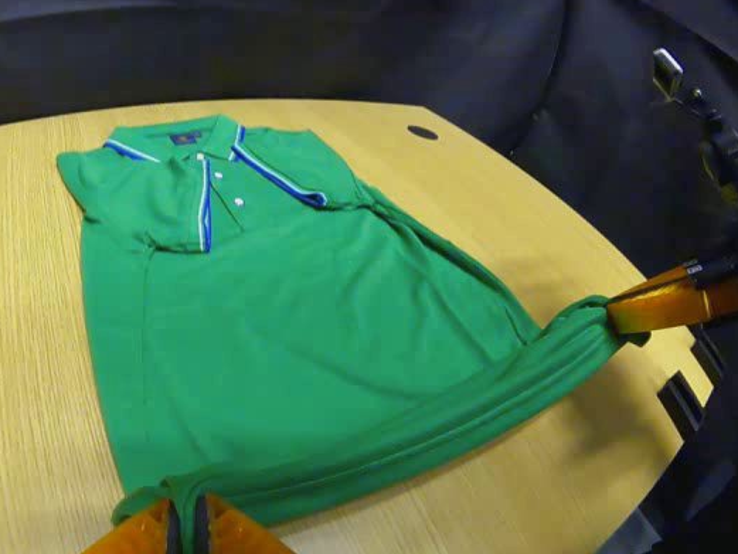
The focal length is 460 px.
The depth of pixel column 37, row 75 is 0.422 meters.
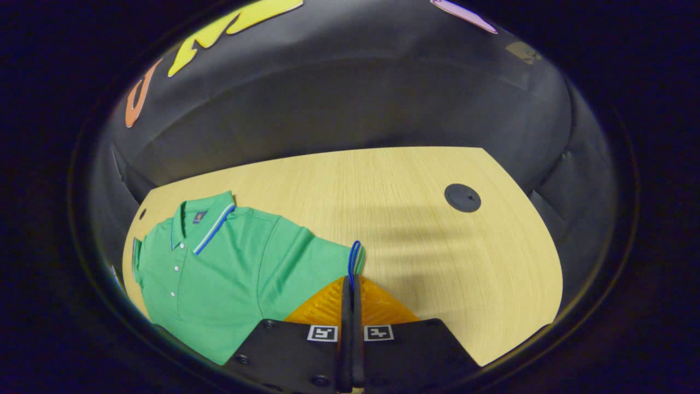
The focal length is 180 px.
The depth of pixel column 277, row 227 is 0.200 meters.
